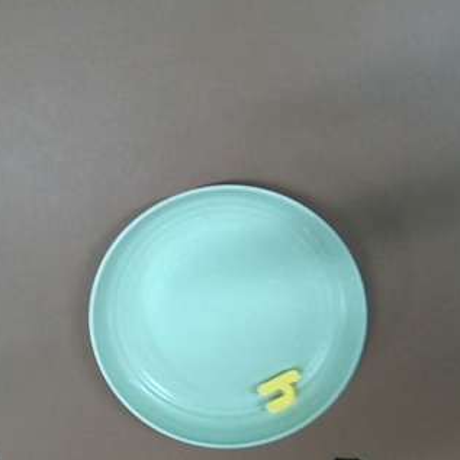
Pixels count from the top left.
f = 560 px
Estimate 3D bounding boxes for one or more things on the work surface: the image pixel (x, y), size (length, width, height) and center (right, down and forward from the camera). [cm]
turquoise plate: [225, 317], [19.3, 19.3, 2.3], [-0.2, 6.6, 41.6] cm

